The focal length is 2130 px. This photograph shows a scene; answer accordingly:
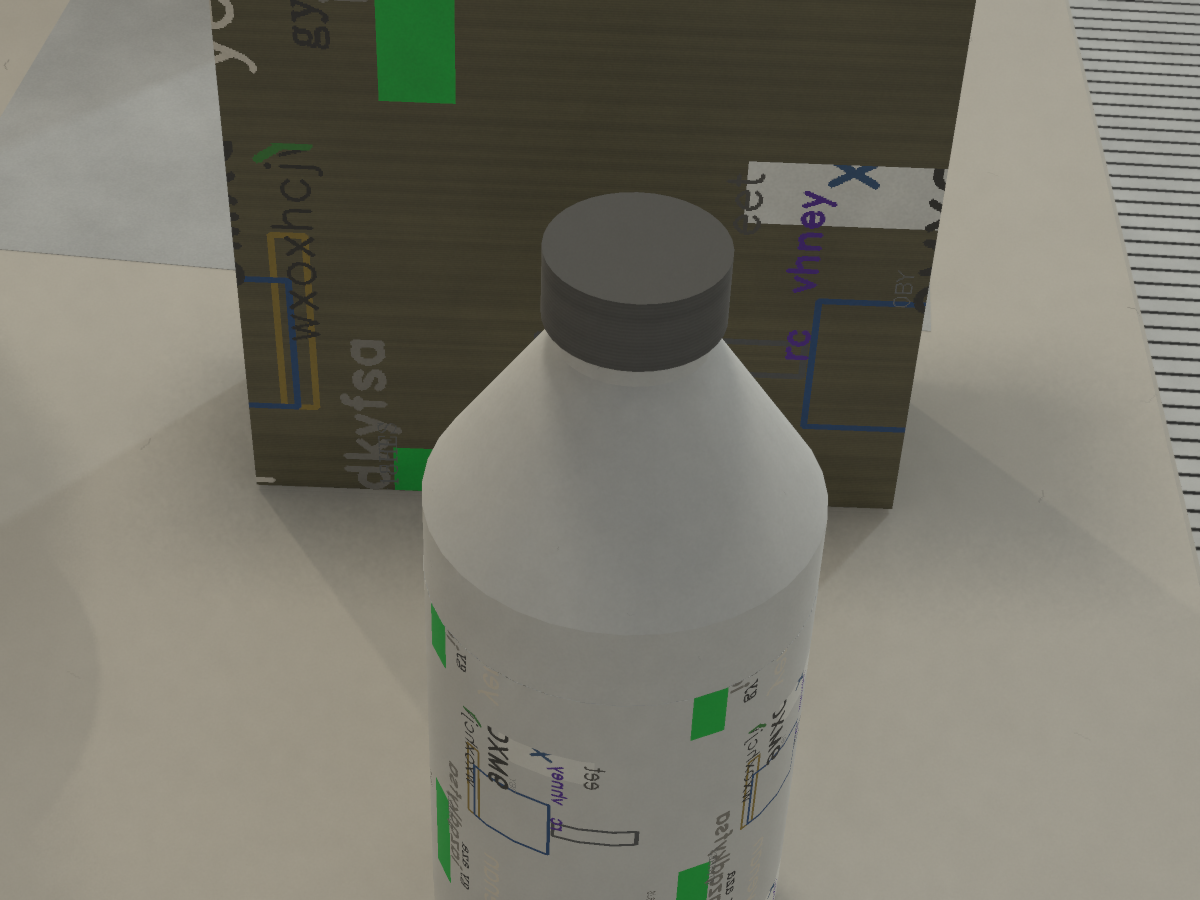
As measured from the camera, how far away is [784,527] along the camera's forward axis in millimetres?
348

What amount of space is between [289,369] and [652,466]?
195 millimetres

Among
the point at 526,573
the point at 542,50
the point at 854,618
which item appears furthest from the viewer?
the point at 854,618

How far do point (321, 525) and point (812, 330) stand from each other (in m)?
0.130

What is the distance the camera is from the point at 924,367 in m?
0.579

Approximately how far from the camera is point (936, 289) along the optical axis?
1.990 feet

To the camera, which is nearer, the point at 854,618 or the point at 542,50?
the point at 542,50

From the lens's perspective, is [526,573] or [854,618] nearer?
[526,573]

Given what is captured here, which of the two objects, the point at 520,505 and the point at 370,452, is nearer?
the point at 520,505

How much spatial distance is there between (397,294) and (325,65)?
0.062 metres

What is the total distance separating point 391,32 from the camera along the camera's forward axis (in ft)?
1.472

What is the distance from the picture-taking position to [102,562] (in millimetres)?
512

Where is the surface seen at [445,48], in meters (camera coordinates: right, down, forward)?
(-0.033, -0.085, 0.451)

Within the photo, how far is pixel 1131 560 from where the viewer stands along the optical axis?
1.719ft

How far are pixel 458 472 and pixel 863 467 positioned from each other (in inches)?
7.65

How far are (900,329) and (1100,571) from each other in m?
0.081

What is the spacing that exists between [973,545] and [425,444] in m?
0.138

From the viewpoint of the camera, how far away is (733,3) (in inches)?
17.42

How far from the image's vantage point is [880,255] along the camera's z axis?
484mm

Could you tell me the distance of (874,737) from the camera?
477 mm

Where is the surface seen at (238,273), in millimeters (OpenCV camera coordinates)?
(-83, -41, 491)

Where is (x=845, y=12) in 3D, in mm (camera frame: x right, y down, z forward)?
(51, -91, 443)

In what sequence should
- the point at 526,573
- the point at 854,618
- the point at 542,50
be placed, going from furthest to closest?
the point at 854,618 → the point at 542,50 → the point at 526,573
